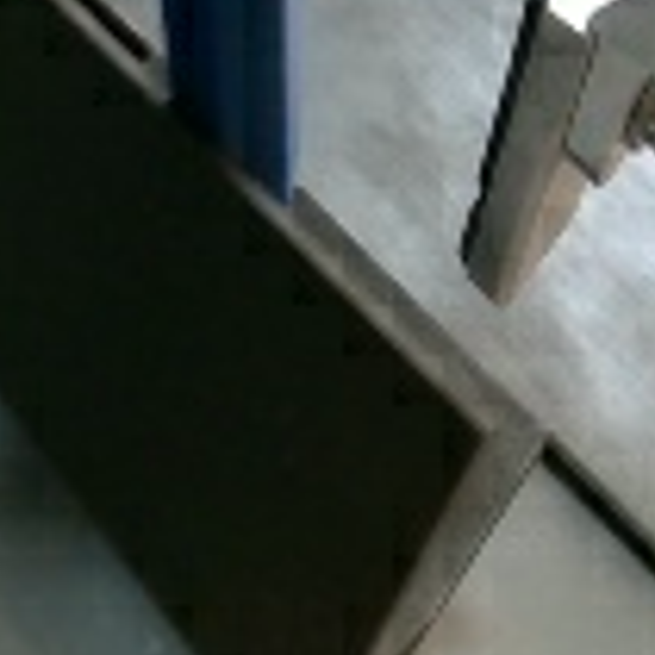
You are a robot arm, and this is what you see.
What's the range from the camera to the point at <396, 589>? about 14.1 centimetres
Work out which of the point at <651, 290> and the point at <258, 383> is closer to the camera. the point at <258, 383>
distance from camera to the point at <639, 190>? about 41.4 centimetres
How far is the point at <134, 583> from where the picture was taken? about 15.5 centimetres
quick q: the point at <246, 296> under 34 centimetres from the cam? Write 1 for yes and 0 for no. 1
